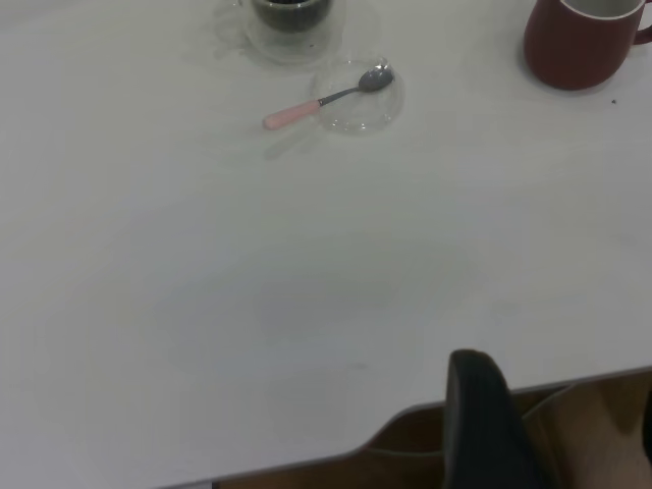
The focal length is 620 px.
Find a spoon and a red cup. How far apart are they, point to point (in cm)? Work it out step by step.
Spoon: pixel (377, 78), depth ≈ 59.7 cm
Red cup: pixel (578, 41), depth ≈ 52.9 cm
Gap in the image plane ≈ 16.4 cm
Depth gap = 59.7 − 52.9 = 6.8 cm
Distance = √(gap in the image plane² + depth gap²) = √(16.4² + 6.8²) = 17.8 cm
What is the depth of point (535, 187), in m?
0.544
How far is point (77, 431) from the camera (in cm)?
46.7
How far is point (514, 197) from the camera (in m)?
0.541
